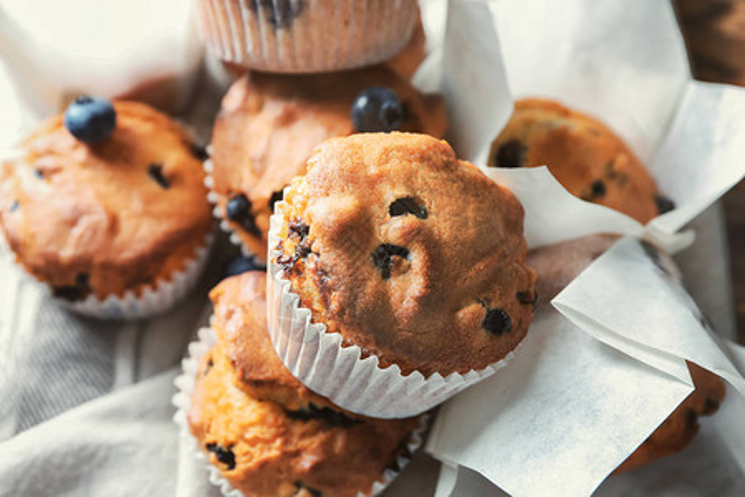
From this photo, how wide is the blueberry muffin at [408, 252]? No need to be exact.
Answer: Around 7 centimetres.
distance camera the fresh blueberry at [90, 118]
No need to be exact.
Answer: Around 34 centimetres.
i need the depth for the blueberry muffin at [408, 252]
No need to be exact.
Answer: Around 28 centimetres.
